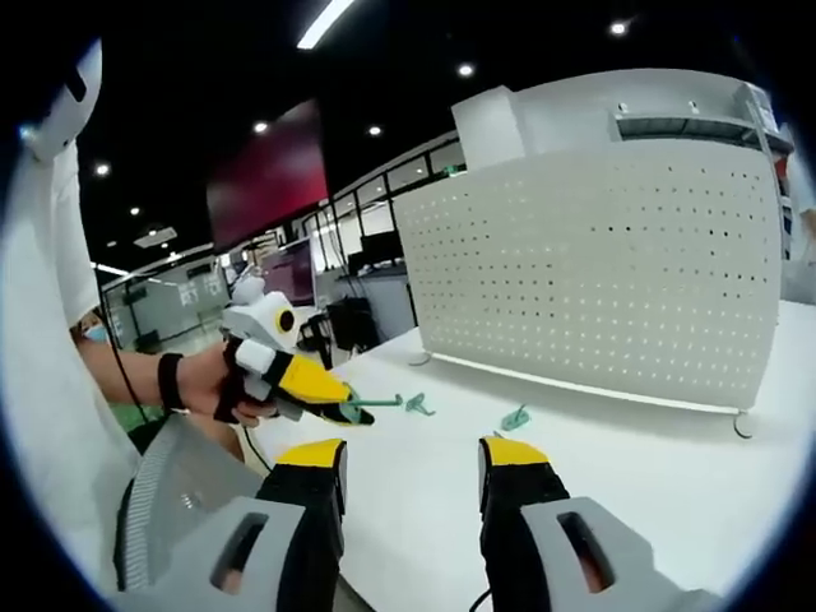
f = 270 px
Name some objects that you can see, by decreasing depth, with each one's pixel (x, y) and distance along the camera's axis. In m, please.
1. black computer monitor: [385, 246], 3.034 m
2. black office chair: [351, 319], 2.731 m
3. black computer monitor: [290, 270], 0.844 m
4. large red screen: [281, 172], 0.634 m

